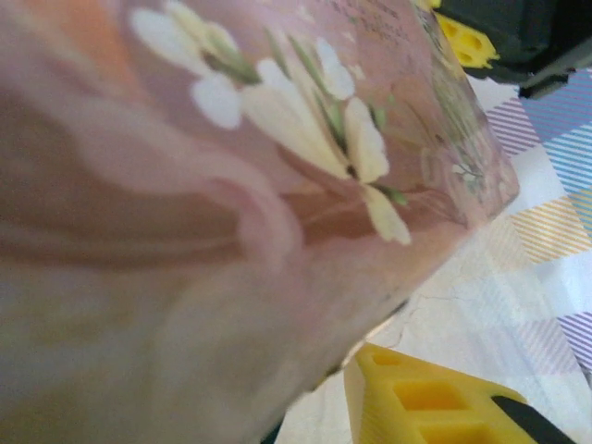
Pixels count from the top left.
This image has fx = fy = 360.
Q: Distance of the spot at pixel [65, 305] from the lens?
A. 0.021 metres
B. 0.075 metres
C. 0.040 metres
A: C
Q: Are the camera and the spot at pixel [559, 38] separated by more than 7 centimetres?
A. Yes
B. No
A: A
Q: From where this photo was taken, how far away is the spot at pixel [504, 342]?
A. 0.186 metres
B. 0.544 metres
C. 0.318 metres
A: C
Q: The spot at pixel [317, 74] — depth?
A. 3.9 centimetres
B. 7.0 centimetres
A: B
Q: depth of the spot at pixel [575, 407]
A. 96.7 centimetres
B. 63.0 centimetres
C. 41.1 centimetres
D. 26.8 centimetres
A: C
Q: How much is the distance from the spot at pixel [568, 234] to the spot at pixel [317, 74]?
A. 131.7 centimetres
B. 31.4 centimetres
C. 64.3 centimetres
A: C
